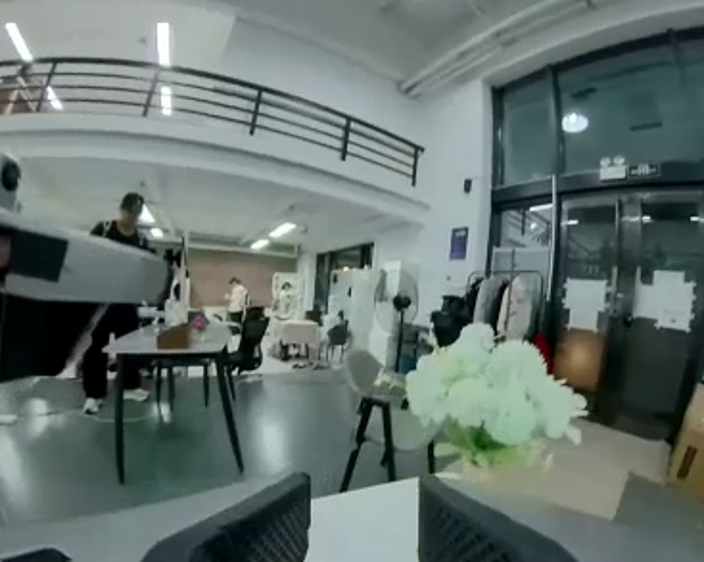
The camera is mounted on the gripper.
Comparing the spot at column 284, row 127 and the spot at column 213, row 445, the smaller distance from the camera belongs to the spot at column 213, row 445.
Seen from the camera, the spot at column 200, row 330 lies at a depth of 5.6 ft.
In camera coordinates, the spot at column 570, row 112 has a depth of 11.6 ft.
